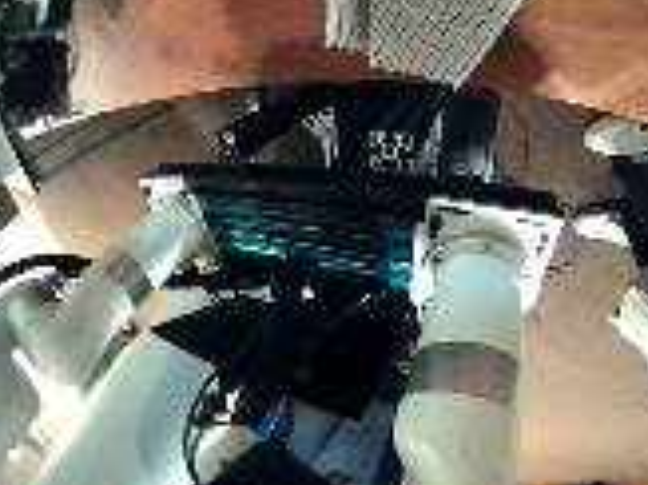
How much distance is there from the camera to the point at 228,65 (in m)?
0.221

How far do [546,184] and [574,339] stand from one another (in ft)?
2.858

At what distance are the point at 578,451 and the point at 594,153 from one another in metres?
2.745

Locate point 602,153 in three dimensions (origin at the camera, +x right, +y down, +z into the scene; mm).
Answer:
(765, -258, 605)

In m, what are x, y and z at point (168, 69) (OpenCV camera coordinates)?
(-0.150, -0.165, 0.246)

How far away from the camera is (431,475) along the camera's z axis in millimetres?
144

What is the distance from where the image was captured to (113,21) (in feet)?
0.761

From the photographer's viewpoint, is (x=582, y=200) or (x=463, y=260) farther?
(x=582, y=200)

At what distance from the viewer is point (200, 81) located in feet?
0.791

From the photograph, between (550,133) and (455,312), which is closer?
(455,312)

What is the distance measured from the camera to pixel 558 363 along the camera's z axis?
1251 millimetres

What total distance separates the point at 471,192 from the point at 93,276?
18.65 inches

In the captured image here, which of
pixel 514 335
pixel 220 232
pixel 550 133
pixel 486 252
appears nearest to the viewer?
pixel 514 335

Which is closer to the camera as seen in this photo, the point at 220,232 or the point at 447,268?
the point at 447,268

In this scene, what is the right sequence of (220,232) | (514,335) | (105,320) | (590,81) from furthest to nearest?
(220,232) > (105,320) > (514,335) > (590,81)

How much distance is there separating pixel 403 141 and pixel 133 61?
30.2 cm

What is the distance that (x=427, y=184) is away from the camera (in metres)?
0.288

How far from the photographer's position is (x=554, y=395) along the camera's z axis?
1415 millimetres

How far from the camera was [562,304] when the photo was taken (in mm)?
1039

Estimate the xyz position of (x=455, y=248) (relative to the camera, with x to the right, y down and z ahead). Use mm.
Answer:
(130, 5, 280)

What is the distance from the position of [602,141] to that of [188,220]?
0.982 m

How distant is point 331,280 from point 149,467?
71.7 cm

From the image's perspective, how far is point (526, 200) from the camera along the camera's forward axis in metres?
0.246
